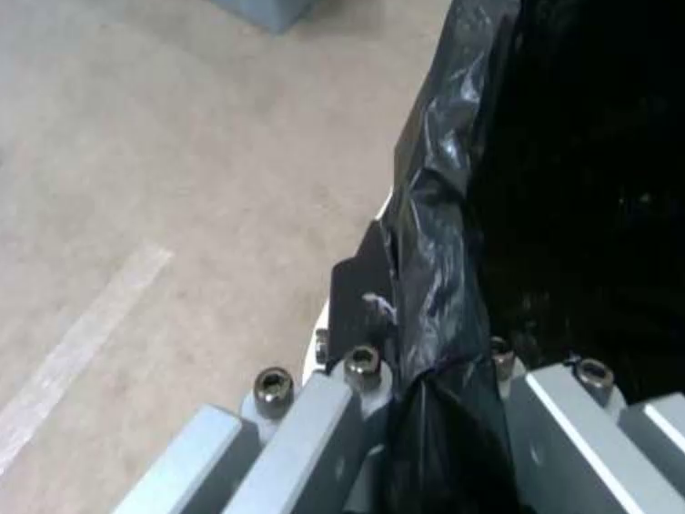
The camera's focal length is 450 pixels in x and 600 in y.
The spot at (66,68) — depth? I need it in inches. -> 28.1
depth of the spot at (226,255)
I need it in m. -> 0.550
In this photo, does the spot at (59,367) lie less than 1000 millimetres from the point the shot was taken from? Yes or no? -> yes
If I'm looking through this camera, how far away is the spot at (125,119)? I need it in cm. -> 65.8
